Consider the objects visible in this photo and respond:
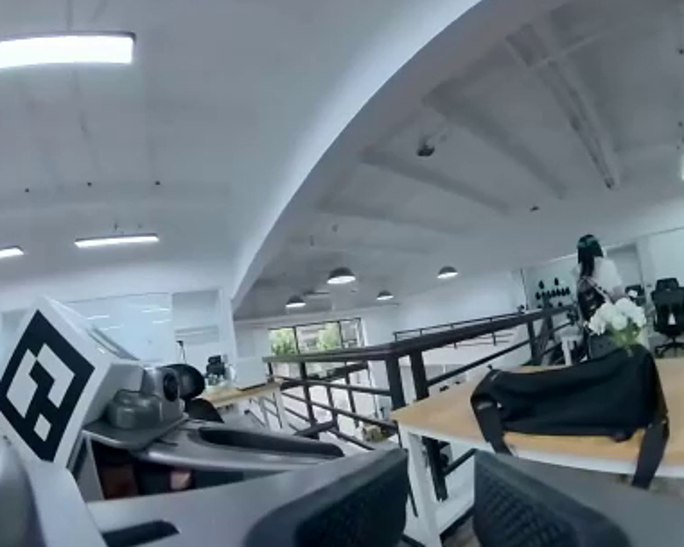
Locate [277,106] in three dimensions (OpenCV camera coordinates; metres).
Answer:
(-0.655, -1.512, 2.454)

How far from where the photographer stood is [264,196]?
303.8cm

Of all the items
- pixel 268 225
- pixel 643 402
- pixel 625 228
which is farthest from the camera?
pixel 625 228

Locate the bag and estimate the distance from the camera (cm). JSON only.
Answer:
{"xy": [568, 399], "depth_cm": 40.7}

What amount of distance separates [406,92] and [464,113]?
8.213 ft

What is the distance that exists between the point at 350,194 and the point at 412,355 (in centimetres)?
399.1

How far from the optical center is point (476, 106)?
9.405ft

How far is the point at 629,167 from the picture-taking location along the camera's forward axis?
123.79 inches

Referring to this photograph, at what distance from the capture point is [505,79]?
2.38 metres

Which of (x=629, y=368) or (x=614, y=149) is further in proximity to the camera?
(x=614, y=149)

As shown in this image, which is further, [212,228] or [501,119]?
[212,228]

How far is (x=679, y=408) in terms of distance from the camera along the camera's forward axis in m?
0.25

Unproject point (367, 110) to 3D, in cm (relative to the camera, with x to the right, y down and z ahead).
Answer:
(8.1, -80.6, 129.0)

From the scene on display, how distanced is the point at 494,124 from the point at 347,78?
266.1cm

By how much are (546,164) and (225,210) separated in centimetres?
524.6

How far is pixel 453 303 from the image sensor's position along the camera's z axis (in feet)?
20.15

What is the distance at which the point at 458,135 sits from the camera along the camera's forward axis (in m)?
3.44

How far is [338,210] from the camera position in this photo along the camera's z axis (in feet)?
16.57
